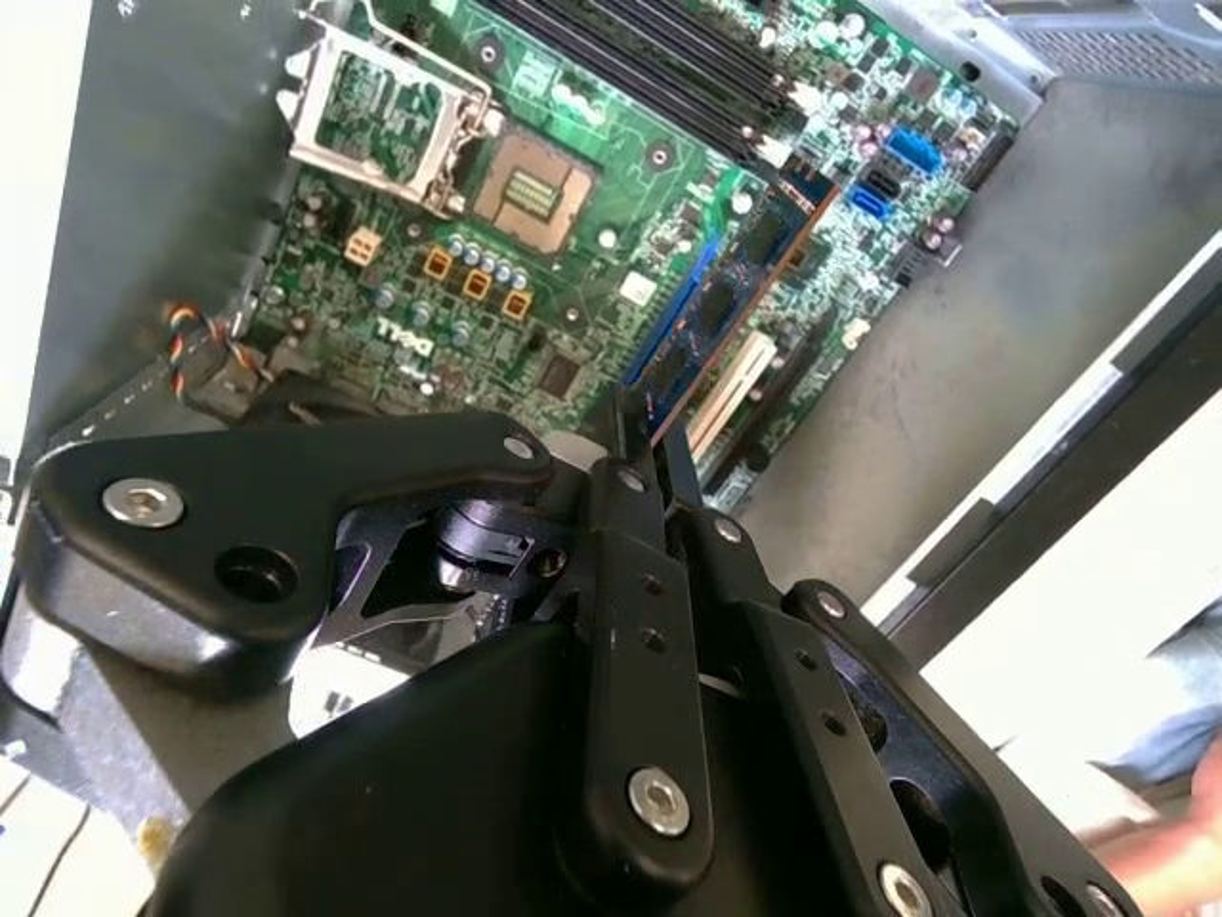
- depth from camera for the processor chip at (537,190)
- Its depth is about 307 millimetres.
- How wide is the processor chip at (537,190) from the gripper's point of view?
- About 38 millimetres across.
